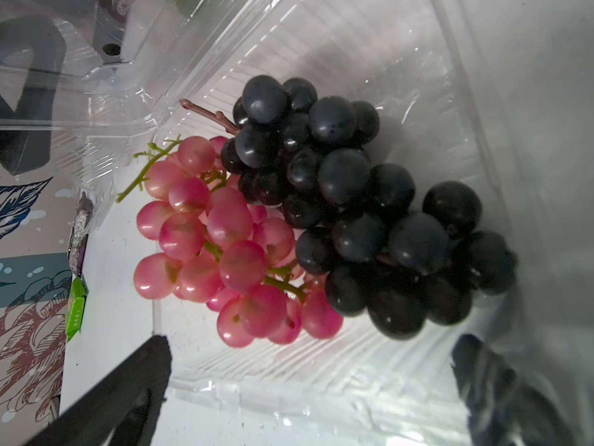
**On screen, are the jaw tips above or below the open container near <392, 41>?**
The jaw tips appear below the open container near <392, 41> in the photo.

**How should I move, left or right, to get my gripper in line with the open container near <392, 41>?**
Going by the photo, right.

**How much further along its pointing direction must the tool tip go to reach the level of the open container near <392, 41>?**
Close to 8.4 centimeters.

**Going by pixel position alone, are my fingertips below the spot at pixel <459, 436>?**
No.

